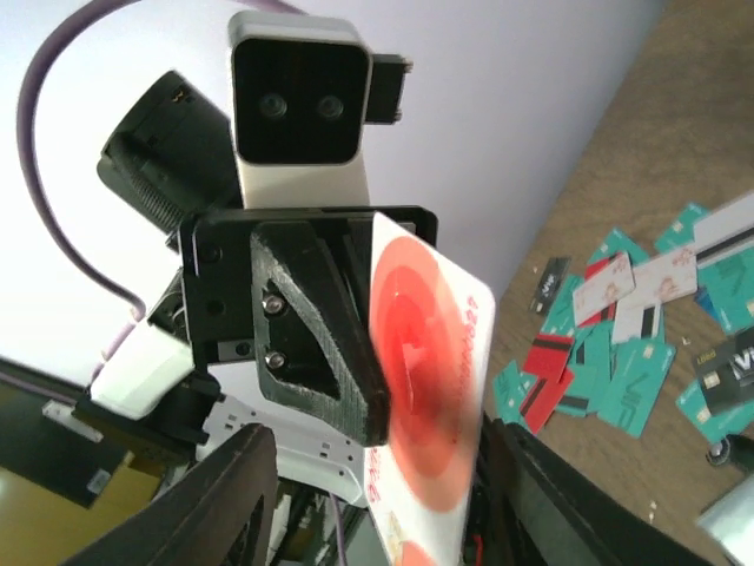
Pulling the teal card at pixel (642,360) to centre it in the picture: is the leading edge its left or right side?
Left.
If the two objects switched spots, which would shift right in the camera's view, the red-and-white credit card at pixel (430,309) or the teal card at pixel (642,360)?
The red-and-white credit card.
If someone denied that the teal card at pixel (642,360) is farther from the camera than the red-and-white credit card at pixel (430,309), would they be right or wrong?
Wrong.
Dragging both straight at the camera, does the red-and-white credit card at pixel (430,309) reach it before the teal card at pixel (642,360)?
Yes.
